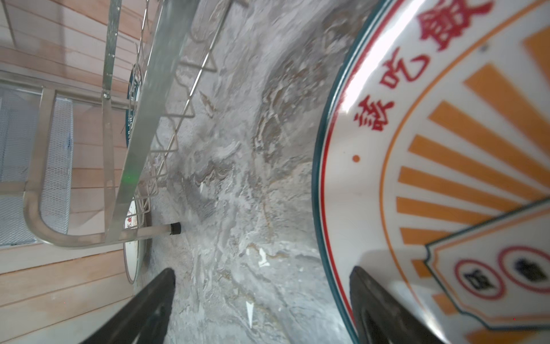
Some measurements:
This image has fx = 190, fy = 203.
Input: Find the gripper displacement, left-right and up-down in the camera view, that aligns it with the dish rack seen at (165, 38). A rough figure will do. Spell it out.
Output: Left four centimetres and up ten centimetres
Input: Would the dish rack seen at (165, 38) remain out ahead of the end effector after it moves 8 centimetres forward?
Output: No
